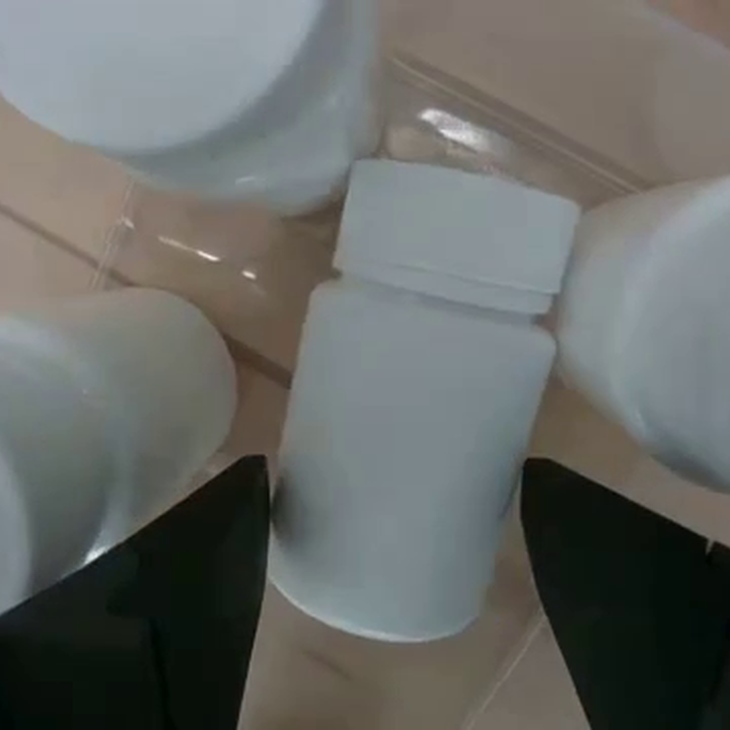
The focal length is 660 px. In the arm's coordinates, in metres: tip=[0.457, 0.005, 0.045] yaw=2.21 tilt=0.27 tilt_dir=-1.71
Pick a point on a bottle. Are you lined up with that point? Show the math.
Bottle: pixel (424, 361)
Going straight down, the gripper lands at: (398, 486)
Gap right in the image ≈ 0.004 m
Gap up in the image ≈ 0.022 m
Image right, in the arm's axes = (cos(yaw), sin(yaw)) = (cos(2.21), sin(2.21)) = (-0.597, 0.803)
Image up, in the arm's axes = (-sin(yaw), cos(yaw)) = (-0.803, -0.597)
Move = gap right · image right + gap up · image up = 0.004 · (-0.597, 0.803) + 0.022 · (-0.803, -0.597) = (-0.020, -0.010) m
Target = tip + move = (0.457, 0.005) + (-0.020, -0.010) = (0.437, -0.005) m
Distance to move = √((-0.020)² + (-0.010)²) = 0.022 m
Lined up (within 0.02 m)? 0.022 ≥ 0.02, so no
